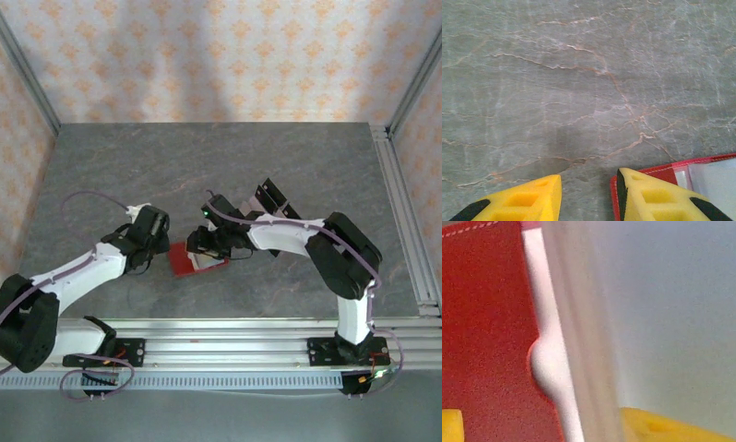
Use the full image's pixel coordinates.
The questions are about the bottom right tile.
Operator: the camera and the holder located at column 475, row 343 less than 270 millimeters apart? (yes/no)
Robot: Yes
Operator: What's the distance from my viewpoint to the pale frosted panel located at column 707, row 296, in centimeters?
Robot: I'd estimate 9.4 centimeters.
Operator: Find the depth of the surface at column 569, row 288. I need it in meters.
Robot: Around 0.109 meters.
